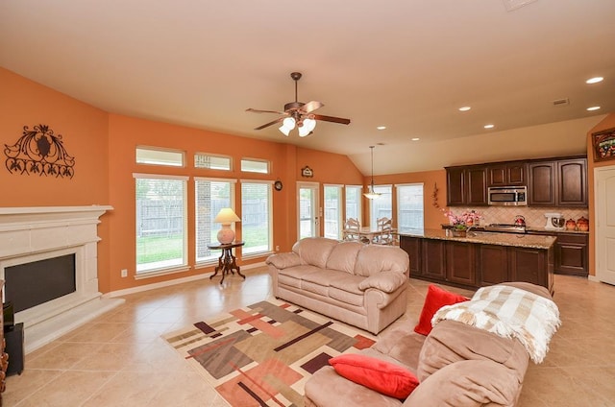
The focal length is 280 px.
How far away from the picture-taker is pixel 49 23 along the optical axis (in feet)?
7.46

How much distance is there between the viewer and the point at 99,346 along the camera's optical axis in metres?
3.00

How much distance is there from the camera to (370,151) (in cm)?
815

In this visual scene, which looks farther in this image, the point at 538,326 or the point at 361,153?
the point at 361,153

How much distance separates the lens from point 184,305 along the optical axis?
13.6 ft

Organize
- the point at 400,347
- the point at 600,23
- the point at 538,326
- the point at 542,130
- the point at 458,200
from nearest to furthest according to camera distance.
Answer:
the point at 538,326 < the point at 400,347 < the point at 600,23 < the point at 542,130 < the point at 458,200

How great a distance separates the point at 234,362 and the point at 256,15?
3.05 metres

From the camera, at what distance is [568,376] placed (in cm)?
242

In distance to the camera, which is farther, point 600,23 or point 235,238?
point 235,238

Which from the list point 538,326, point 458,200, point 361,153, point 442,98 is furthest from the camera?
point 361,153

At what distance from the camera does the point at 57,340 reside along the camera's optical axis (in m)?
3.11

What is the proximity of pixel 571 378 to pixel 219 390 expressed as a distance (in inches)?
117

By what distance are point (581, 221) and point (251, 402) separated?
6.77 m

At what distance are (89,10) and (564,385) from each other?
189 inches

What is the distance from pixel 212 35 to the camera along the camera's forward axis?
2430mm

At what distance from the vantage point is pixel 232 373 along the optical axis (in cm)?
251

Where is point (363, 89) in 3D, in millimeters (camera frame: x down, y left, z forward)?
(-1498, -739, 3674)

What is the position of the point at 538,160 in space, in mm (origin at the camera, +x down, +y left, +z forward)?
(-889, -4806, 5809)

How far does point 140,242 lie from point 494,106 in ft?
20.5

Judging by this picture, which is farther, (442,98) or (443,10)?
(442,98)

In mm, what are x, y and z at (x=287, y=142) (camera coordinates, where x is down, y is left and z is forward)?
(-1488, 480, 6812)

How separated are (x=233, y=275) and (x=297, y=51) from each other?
4.43m

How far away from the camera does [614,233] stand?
468cm
